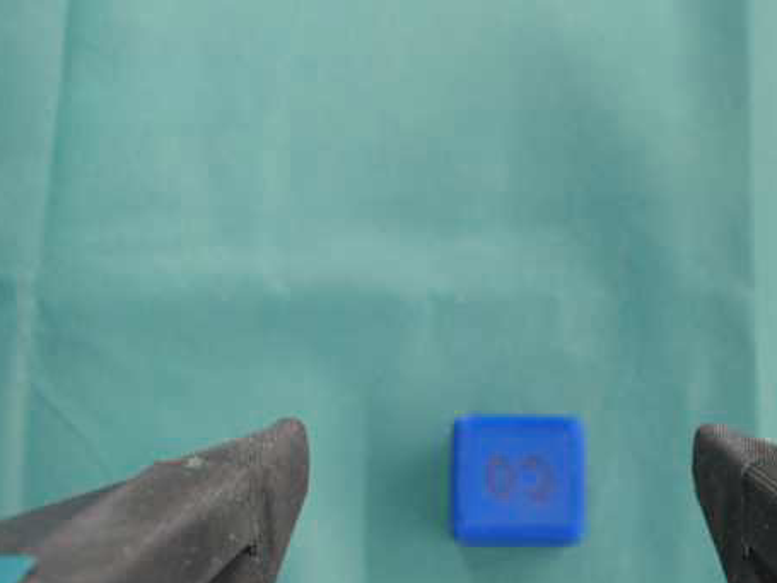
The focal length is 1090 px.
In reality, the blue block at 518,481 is 4 centimetres wide.
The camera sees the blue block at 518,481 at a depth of 32 centimetres.
